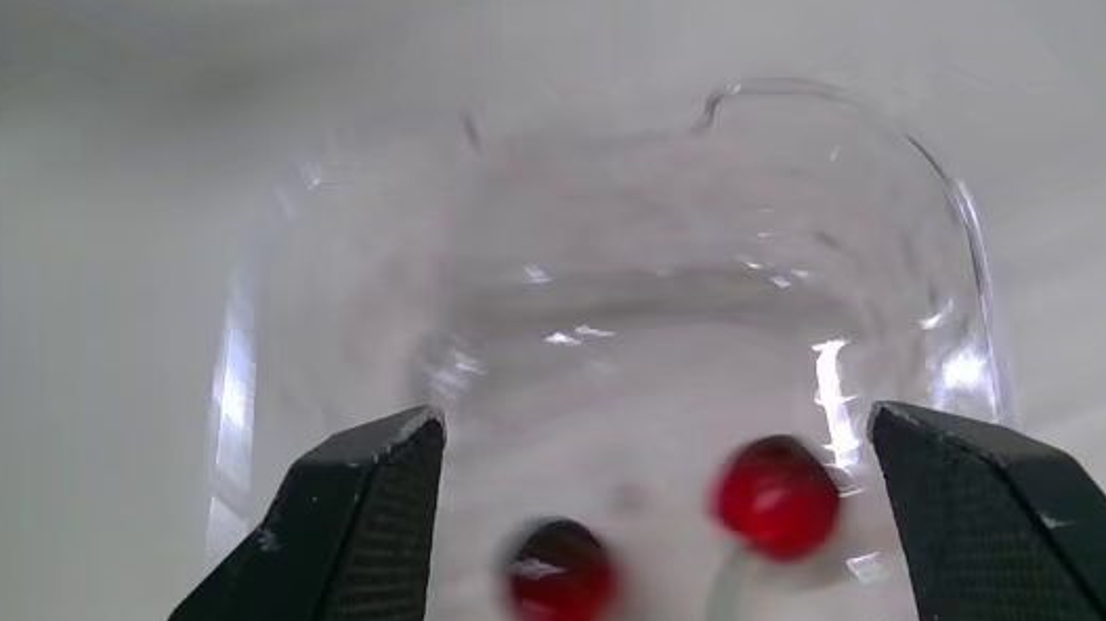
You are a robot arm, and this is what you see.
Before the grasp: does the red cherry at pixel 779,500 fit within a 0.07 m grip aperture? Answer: yes
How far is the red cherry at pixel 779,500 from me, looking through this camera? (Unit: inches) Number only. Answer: 7.7
